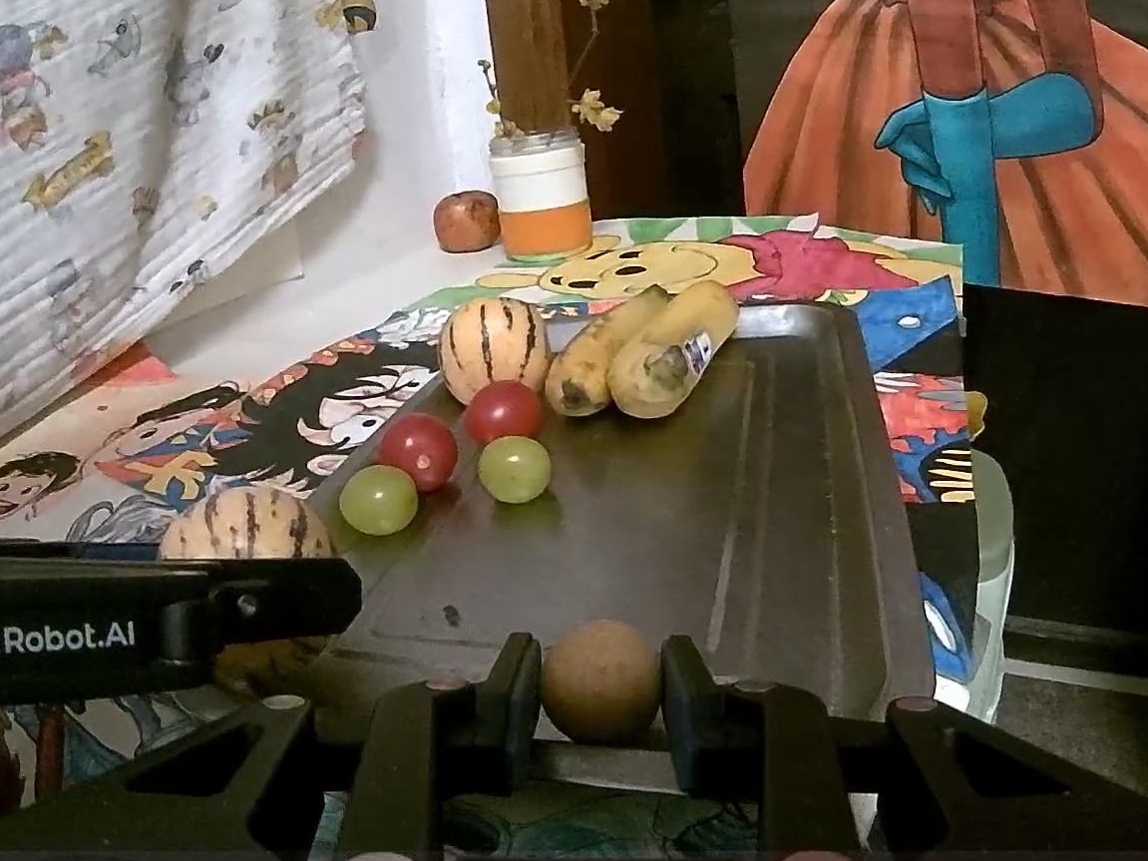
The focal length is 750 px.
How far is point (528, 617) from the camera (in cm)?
20.7
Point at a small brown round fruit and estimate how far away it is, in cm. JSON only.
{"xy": [599, 673], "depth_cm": 13.0}
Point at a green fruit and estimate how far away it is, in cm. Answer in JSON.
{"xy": [517, 467], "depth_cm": 25.8}
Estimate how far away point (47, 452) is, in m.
0.36
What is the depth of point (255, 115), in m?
0.46
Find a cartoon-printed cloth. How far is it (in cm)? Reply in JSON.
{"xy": [73, 16], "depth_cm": 30.9}
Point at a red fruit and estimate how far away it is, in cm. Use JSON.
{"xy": [417, 444], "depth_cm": 27.0}
